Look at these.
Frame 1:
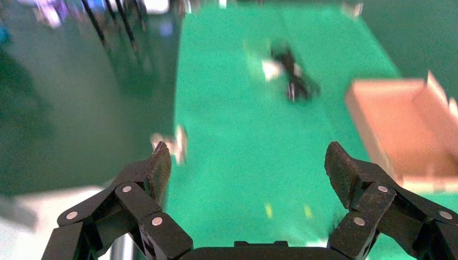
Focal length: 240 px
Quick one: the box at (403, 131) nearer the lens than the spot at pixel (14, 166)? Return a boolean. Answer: true
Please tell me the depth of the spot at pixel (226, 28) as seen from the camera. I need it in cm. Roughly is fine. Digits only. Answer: 70
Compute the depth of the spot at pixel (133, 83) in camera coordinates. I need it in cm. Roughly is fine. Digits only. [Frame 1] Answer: 133
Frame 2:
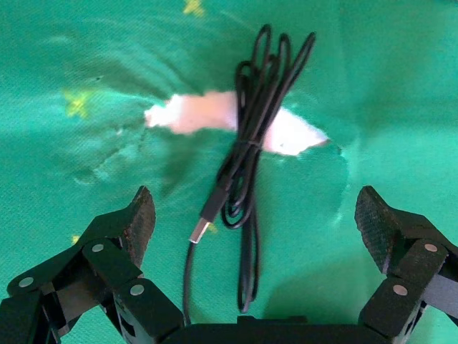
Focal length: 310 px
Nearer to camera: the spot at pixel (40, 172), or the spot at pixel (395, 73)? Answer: spot at pixel (40, 172)
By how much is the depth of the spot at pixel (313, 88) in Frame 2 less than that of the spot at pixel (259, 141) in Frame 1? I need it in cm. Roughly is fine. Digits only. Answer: 28
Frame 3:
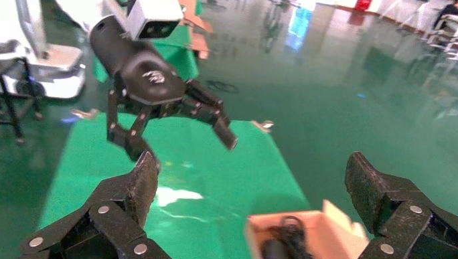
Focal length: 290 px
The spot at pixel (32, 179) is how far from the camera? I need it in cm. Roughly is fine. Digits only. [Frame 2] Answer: 16
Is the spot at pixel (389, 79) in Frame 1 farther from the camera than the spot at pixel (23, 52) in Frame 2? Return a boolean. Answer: true
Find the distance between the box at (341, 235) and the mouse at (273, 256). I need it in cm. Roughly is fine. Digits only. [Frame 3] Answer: 17
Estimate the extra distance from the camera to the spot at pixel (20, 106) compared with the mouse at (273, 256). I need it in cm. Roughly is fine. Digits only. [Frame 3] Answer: 105
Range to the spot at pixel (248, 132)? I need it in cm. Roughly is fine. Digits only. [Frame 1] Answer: 48
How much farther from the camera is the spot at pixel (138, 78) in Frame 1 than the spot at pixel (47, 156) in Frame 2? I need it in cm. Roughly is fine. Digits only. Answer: 119
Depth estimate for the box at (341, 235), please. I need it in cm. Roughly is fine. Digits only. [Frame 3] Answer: 60
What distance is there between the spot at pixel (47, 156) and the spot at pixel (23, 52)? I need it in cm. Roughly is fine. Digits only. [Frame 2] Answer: 5
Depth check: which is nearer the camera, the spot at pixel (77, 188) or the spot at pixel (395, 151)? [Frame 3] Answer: spot at pixel (77, 188)
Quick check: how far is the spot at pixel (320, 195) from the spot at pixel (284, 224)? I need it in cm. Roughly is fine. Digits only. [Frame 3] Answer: 109
